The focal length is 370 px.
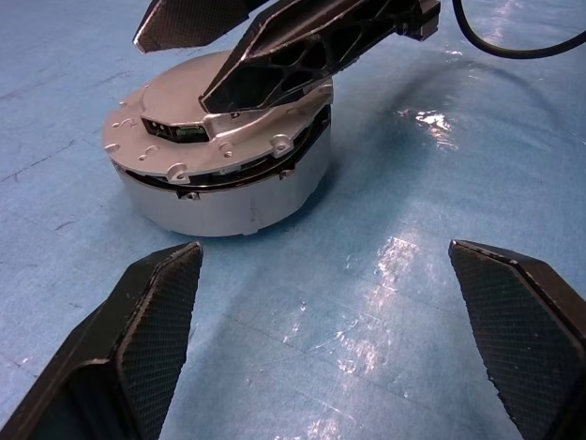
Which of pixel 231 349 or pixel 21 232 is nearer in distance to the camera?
pixel 231 349

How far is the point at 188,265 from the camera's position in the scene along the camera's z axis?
3.71 inches

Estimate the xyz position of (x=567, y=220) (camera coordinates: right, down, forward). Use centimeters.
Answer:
(11.7, 0.0, 15.5)

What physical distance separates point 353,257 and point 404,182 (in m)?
0.05

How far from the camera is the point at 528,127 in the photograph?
0.20 m

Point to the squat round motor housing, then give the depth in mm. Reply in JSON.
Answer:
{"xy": [230, 198], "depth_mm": 133}

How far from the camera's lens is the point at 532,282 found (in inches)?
2.76

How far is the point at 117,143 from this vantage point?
5.52 inches

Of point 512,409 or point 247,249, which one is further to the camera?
point 247,249

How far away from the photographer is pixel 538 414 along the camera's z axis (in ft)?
0.22

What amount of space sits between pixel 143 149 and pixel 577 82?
10.11 inches

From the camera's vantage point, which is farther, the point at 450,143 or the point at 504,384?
the point at 450,143

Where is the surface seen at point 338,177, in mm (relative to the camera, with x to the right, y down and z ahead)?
(22, -20, 178)

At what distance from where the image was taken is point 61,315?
0.442ft

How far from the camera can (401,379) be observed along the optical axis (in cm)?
11.5

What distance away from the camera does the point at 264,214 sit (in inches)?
5.63

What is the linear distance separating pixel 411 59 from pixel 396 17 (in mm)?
148

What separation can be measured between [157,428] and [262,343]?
0.178 feet
